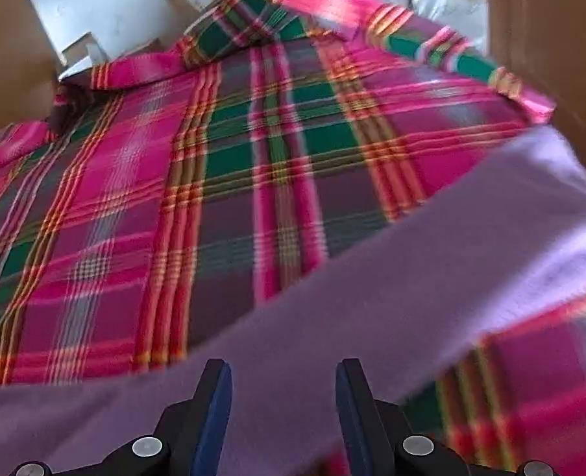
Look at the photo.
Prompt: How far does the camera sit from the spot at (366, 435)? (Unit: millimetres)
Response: 79 mm

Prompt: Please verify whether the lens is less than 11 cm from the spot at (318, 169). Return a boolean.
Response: false

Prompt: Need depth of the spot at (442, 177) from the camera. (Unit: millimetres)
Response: 234 mm

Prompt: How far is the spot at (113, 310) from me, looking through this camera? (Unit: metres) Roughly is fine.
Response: 0.22 m

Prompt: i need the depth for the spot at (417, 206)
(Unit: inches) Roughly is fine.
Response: 8 in

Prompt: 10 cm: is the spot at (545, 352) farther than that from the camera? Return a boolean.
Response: true

